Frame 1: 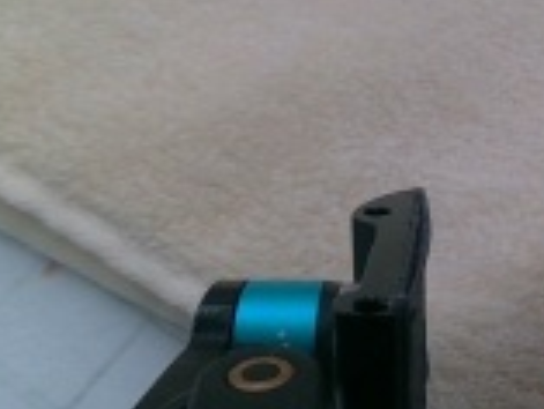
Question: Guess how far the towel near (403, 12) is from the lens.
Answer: Maybe 16.8 cm.

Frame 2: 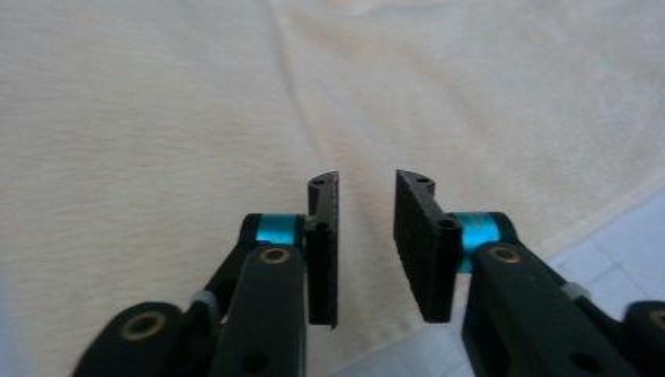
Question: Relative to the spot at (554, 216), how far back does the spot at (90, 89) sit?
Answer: 6.1 cm more distance.

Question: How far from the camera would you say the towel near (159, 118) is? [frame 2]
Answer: Roughly 18.7 cm.

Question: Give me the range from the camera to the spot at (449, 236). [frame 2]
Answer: About 7.5 cm from the camera.

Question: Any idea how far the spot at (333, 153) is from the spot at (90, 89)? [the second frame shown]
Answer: Somewhere around 15.7 cm.

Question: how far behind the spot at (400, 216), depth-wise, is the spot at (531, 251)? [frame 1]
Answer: 4.1 cm, approximately.

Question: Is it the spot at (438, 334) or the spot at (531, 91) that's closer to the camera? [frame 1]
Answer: The spot at (438, 334) is closer.

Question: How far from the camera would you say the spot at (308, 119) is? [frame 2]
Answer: Somewhere near 17.7 cm.

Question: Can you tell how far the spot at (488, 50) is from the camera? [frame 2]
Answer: Estimated at 19.3 cm.

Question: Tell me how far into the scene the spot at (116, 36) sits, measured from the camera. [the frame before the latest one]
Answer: Around 17.3 cm.

